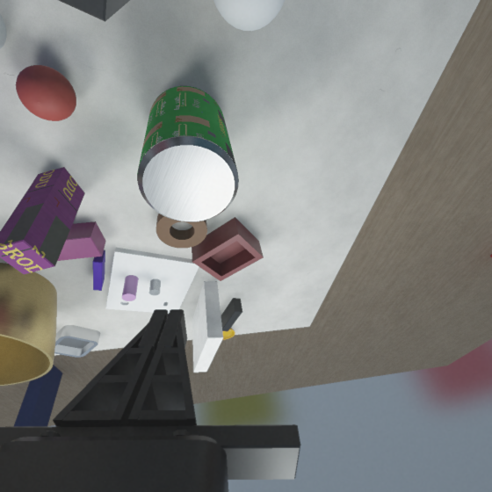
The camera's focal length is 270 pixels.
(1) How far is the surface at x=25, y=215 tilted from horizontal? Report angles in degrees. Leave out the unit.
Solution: 90
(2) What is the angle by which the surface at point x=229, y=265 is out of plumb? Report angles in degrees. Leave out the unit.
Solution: 1
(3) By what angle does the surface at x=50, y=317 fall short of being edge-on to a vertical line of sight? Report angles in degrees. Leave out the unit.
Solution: 13
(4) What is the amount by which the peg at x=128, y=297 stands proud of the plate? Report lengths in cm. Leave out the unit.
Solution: 3.4
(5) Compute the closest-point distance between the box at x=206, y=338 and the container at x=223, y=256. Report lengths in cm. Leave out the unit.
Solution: 4.5
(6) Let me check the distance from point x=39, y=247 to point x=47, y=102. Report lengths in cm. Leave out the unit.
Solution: 11.4
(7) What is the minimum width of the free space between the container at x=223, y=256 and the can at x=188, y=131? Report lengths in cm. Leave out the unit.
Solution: 9.8
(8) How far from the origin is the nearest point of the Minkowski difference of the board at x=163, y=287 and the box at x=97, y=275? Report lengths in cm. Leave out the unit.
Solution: 0.9
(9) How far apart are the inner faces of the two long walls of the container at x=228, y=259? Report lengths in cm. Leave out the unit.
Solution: 4.7
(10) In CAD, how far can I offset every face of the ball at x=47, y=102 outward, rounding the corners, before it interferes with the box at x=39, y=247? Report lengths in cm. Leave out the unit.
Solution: 5.9
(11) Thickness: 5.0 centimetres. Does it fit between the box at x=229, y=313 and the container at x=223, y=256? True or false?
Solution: true
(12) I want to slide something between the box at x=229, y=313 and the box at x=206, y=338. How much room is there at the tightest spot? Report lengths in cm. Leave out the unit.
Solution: 3.1
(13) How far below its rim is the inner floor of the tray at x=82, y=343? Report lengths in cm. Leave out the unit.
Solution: 1.5
